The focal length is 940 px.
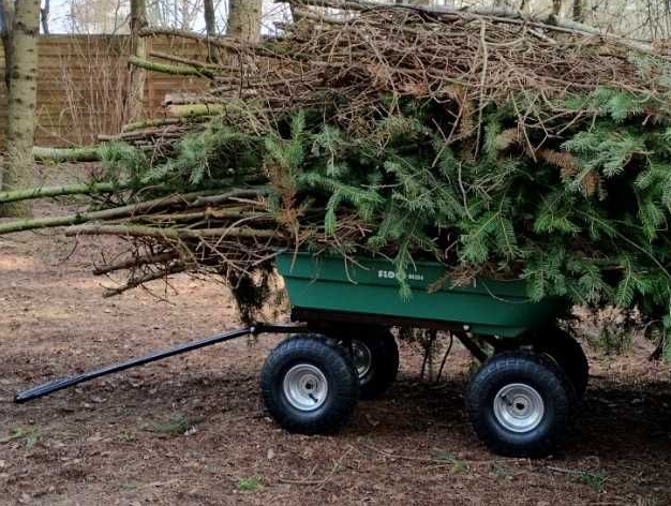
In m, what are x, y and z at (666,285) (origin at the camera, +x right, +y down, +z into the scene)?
(1.26, 0.12, 3.50)

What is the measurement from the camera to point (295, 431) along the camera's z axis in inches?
173

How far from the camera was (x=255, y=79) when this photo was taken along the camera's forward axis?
4472 millimetres

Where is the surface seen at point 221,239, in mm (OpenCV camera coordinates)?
(-522, -61, 4335)

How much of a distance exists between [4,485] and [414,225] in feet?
6.68

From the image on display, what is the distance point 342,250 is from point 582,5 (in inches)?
112

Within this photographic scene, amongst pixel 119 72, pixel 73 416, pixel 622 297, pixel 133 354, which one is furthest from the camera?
pixel 119 72

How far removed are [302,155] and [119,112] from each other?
3590 millimetres

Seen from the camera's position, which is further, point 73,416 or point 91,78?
point 91,78

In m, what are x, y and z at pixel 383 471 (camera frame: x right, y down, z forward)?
(0.20, 0.92, 3.95)

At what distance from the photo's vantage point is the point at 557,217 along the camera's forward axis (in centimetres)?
366

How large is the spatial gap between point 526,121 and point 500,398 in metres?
1.18

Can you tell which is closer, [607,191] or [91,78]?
[607,191]

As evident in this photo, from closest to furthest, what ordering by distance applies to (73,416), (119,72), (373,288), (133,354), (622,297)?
(622,297)
(373,288)
(73,416)
(133,354)
(119,72)

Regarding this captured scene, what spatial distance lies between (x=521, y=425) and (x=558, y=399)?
8.4 inches

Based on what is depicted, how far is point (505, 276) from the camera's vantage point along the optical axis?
380cm

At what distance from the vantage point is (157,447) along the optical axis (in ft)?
14.3

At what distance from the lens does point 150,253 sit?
469 centimetres

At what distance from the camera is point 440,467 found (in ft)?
13.0

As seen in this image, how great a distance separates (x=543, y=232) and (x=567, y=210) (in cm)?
13

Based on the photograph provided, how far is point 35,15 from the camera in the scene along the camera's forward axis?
9840 mm

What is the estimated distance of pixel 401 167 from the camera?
3.96 meters

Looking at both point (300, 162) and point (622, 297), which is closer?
point (622, 297)
